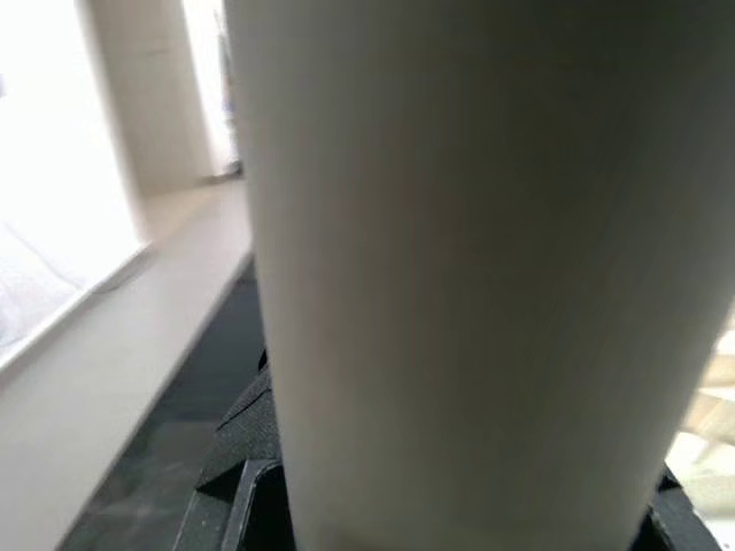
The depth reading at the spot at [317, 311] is 50 millimeters.
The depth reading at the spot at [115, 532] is 239 millimeters.
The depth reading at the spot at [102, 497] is 257 millimeters.
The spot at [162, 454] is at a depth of 280 millimeters.
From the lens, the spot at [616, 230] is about 40 millimeters away.
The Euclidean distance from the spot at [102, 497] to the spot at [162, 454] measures 36 millimeters.
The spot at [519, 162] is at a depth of 39 millimeters.
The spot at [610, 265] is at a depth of 42 millimeters.
